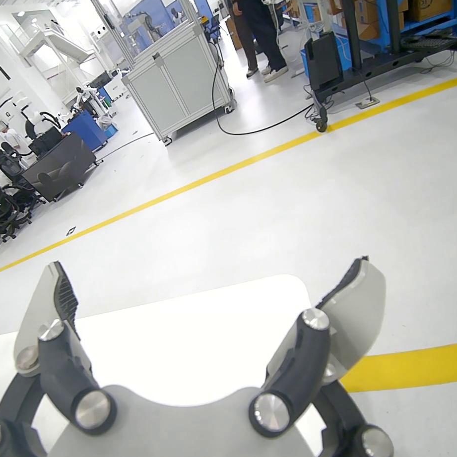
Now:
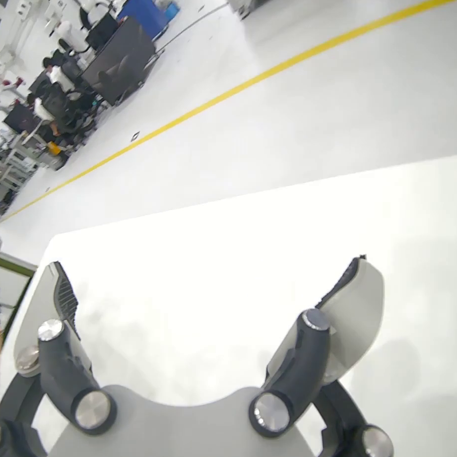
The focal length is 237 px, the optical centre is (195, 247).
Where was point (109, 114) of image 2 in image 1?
[46, 209]
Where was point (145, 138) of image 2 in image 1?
[81, 233]
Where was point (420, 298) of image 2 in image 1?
[253, 378]
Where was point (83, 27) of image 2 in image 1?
[27, 136]
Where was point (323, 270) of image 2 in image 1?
[198, 363]
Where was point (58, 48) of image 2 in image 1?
[0, 149]
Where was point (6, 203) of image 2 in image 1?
out of view
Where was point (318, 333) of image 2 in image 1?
on the gripper
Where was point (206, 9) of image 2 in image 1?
[139, 134]
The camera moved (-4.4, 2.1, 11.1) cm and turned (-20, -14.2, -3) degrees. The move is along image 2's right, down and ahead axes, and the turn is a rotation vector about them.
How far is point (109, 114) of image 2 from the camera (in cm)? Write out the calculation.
Same point in image 1: (46, 209)
Lens distortion: small
With the camera's turn undone = (46, 209) rotated by (20, 14.2, 3) degrees = (110, 119)
Shift in y = 119 - 114 = 5 px, too small to triangulate
Estimated depth: about 292.4 cm
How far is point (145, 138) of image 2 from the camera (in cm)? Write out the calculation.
Same point in image 1: (81, 233)
Lens distortion: small
With the camera's turn undone = (81, 233) rotated by (20, 14.2, 3) degrees = (144, 145)
Shift in y = 145 - 138 = 7 px, too small to triangulate
Estimated depth: about 199.0 cm
